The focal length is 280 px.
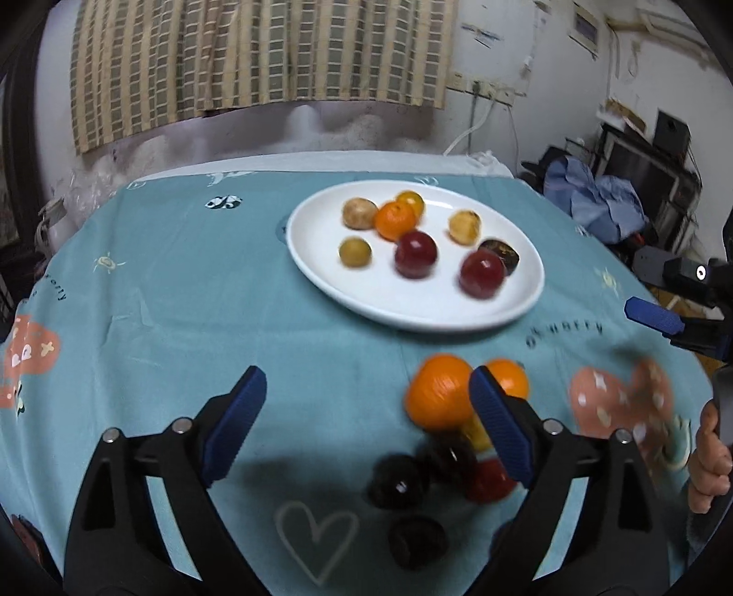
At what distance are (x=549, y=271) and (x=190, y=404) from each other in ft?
1.20

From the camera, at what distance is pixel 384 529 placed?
0.352 feet

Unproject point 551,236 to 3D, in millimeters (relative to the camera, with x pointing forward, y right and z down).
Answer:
(326, 257, -76)

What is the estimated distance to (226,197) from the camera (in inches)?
13.82

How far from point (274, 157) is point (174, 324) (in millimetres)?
452

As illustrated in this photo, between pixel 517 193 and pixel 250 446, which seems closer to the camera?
pixel 250 446

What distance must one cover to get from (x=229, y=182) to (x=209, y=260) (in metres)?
0.23

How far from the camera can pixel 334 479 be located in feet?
0.42

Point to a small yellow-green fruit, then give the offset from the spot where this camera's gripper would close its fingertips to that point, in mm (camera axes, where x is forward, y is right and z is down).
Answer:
(354, 252), offset (116, -10, -68)

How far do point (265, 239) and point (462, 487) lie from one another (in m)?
0.28

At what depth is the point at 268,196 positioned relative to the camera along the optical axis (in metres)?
0.37

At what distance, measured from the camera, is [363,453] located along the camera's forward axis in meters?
0.14

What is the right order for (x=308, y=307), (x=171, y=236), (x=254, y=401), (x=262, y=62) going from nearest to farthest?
(x=254, y=401) → (x=308, y=307) → (x=171, y=236) → (x=262, y=62)

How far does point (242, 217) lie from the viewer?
321 mm

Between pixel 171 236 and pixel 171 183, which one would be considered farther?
pixel 171 183

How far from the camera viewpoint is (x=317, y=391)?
0.17 m

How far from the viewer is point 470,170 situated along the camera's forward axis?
0.52m

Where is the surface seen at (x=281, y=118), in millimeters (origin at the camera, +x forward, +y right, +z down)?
(845, -305, -618)

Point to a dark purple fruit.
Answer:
(500, 253)
